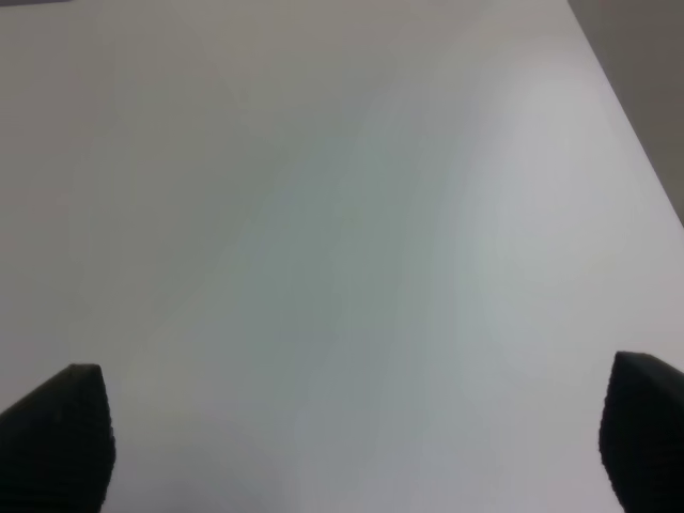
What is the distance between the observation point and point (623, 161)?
1.513 ft

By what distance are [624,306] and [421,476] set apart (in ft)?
0.538

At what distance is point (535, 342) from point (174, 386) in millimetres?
197

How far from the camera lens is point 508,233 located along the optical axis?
0.415 m

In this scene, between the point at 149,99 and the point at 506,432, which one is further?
the point at 149,99

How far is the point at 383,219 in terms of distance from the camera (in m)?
0.415

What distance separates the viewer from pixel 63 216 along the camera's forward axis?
402 millimetres

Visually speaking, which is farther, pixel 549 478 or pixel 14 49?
pixel 14 49

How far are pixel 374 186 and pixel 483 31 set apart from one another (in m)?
0.206

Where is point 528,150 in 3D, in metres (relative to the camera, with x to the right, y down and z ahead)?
(0.130, -0.076, 0.463)

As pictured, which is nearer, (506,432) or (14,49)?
(506,432)

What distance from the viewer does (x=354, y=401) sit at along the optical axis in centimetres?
33.7

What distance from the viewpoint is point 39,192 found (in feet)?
1.353

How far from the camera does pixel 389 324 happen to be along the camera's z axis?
1.204 feet

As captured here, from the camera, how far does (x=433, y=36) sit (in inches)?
21.26

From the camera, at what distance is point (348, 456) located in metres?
0.319

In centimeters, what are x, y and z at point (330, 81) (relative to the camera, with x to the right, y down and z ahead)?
(-1.0, -13.4, 49.9)

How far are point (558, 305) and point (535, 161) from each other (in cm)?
12.0

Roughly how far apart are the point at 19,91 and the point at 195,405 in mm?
288

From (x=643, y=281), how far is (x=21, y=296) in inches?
14.22

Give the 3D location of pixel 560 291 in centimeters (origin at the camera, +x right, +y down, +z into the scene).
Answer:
(12.9, 2.0, 38.9)
